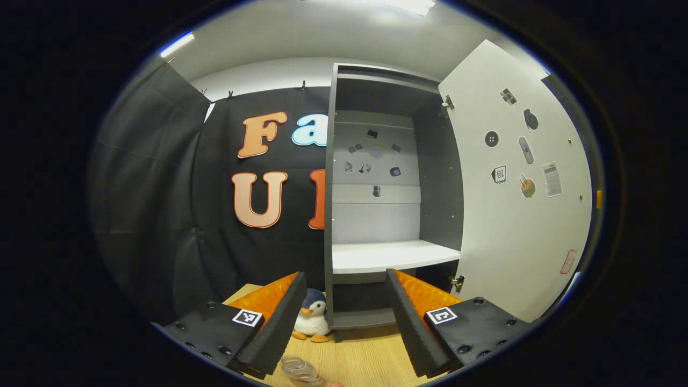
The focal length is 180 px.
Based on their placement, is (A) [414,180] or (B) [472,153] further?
(A) [414,180]

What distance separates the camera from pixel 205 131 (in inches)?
29.93

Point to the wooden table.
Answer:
(365,357)

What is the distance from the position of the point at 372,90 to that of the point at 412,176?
1.321 feet

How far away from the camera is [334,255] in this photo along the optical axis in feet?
1.41

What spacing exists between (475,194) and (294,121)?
902 mm

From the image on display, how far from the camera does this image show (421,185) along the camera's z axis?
628 mm

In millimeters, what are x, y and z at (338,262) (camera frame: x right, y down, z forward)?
(-9, 176, 371)

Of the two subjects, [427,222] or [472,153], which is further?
[427,222]

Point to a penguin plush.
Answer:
[311,322]

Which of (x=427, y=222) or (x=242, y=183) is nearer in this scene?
(x=427, y=222)

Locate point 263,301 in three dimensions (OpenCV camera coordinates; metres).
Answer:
(-0.054, 0.082, 0.087)

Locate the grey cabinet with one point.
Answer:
(344, 301)

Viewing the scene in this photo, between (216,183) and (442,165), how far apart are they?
42.15 inches

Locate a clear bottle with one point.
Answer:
(298, 371)

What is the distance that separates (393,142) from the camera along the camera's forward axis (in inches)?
25.91

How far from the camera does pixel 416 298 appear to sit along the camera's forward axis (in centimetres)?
9.1

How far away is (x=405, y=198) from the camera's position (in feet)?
2.07

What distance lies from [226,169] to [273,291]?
0.93 metres

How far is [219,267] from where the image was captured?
2.373ft

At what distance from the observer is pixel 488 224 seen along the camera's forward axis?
0.28 m
